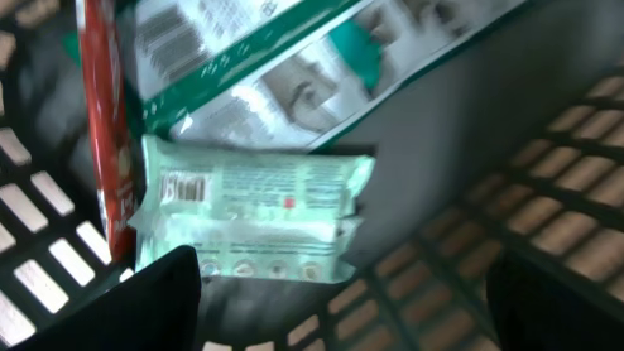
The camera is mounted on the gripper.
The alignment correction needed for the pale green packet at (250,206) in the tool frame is 5 cm to the left and 8 cm down.
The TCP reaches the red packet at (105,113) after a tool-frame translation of 13 cm to the left, 2 cm down and 14 cm forward.
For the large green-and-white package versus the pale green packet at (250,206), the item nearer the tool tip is the pale green packet.
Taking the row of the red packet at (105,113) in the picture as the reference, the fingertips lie below it.
